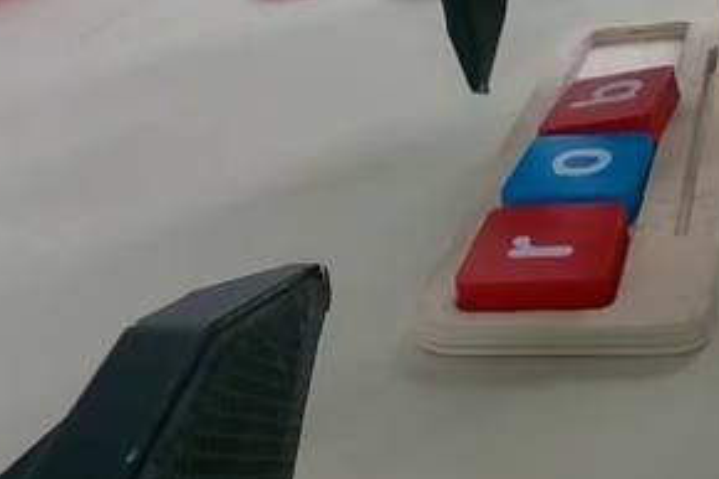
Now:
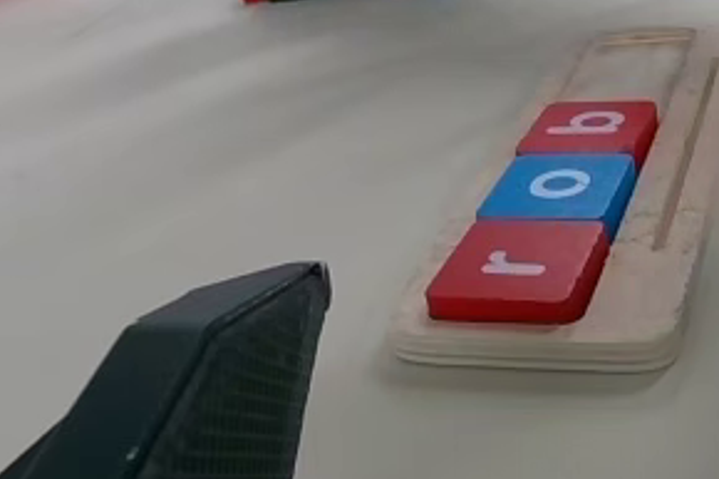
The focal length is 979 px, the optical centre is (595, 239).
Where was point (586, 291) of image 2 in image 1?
[612, 275]
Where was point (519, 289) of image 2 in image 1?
[545, 273]
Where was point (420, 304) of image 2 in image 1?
[446, 291]
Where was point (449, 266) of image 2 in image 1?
[475, 252]
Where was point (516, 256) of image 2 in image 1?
[541, 240]
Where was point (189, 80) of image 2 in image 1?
[207, 73]
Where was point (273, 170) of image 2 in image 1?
[291, 160]
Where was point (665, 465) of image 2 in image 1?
[691, 453]
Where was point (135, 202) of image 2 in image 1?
[152, 193]
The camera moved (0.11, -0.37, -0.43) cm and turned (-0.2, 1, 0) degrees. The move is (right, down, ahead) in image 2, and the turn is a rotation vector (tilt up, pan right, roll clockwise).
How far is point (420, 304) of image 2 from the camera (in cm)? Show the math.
Match in image 1: (446, 291)
Lens distortion: small
Corrected for the turn = (446, 291) rotated by (0.2, -1, 0) degrees = (428, 288)
Parallax in y = 288 - 304 = -16 px
Pixels from centre = 288 - 239 = 49 px
Depth = (focal length · move down - pixels from centre · move ahead) / parallax = (979 · (-0.37) - 49 · (-0.43)) / (-16) = (-362.23 - (-21.07)) / (-16) = -341.16 / (-16) = 21.3 cm
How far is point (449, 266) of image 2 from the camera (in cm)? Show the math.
Match in image 1: (475, 252)
Lens distortion: small
Corrected for the turn = (475, 252) rotated by (0.2, -1, 0) degrees = (458, 249)
Parallax in y = 249 - 266 = -17 px
Pixels from centre = 249 - 239 = 10 px
Depth = (focal length · move down - pixels from centre · move ahead) / parallax = (979 · (-0.37) - 10 · (-0.43)) / (-17) = (-362.23 - (-4.3)) / (-17) = -357.93 / (-17) = 21.1 cm
